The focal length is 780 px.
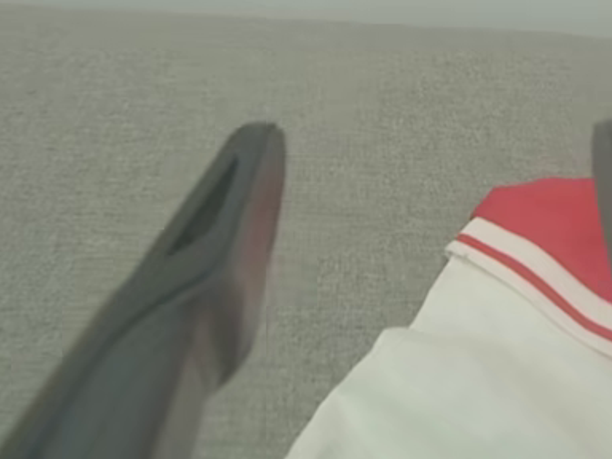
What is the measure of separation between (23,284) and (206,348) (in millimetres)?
210

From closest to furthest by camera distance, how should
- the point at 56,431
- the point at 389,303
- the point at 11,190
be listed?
the point at 56,431
the point at 389,303
the point at 11,190

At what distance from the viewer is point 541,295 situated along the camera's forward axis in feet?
0.83

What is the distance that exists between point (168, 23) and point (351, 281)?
230mm

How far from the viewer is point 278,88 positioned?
1.220 feet

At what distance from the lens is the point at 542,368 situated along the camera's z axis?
0.24m

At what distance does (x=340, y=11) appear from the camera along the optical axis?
60.7cm

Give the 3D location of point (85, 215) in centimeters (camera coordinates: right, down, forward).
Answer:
(-7.7, -0.6, 30.1)

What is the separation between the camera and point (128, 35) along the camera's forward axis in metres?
0.42

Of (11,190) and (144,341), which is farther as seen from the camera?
(11,190)

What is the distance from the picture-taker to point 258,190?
94 mm

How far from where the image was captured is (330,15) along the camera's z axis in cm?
60.8

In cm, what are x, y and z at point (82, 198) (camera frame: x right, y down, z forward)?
(-8.1, -1.3, 31.0)

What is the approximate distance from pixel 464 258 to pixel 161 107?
158 millimetres

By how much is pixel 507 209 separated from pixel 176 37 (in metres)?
0.22

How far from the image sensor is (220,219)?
3.53 inches

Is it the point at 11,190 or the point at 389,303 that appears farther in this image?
the point at 11,190

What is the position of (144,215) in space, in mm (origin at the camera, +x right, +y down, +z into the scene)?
(-57, -6, 301)

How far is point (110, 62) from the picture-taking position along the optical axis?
39.4 cm

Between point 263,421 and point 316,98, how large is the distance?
17.2cm

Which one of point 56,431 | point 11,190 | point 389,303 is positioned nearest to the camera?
point 56,431

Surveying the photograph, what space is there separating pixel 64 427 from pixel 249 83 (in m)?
0.32
